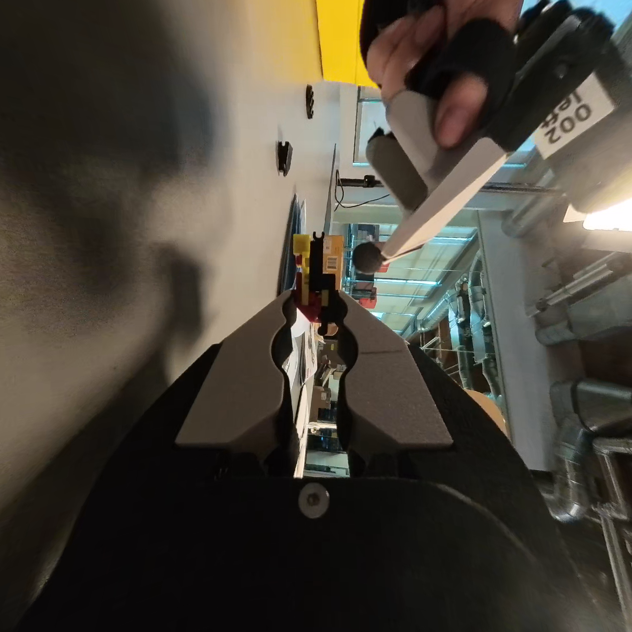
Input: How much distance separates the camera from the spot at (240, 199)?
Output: 151 millimetres
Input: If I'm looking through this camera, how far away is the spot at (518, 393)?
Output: 2582 millimetres
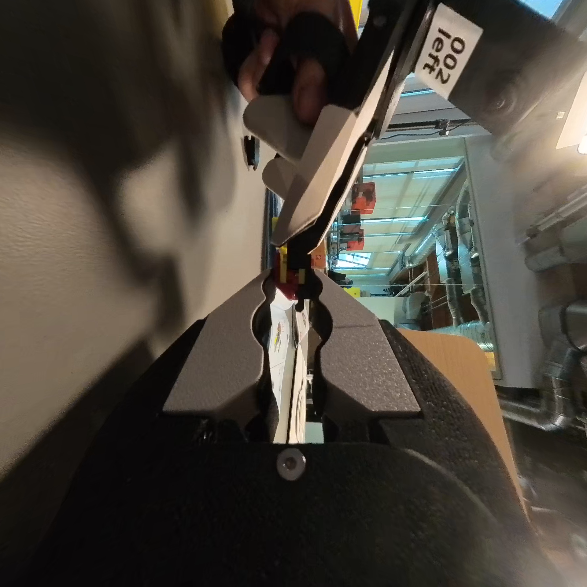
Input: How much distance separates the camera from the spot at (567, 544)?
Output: 2045 millimetres
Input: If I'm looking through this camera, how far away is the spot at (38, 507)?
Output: 60 millimetres
